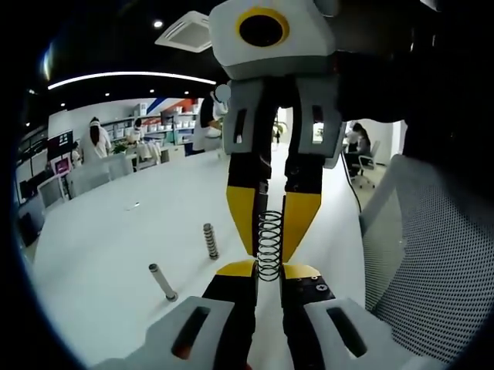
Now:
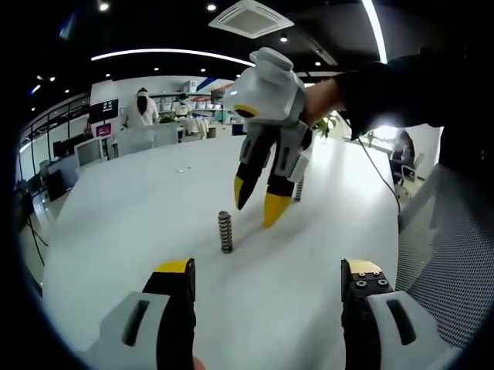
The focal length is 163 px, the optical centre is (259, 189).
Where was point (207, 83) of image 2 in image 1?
[156, 104]
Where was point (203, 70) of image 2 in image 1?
[152, 91]
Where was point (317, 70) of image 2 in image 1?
hidden
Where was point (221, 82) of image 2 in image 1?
[171, 101]
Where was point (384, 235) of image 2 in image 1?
[346, 242]
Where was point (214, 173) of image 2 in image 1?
[161, 205]
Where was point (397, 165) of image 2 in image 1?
[353, 156]
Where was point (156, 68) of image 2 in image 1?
[107, 94]
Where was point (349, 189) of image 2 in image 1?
hidden
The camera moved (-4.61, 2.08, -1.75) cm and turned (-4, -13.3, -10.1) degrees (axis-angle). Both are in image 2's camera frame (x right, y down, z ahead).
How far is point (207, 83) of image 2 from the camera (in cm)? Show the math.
Same point in image 1: (156, 104)
Lens distortion: too large to triangulate
Estimated depth: about 387.1 cm
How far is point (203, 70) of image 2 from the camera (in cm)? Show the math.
Same point in image 1: (152, 91)
Lens distortion: too large to triangulate
Estimated depth: about 343.5 cm
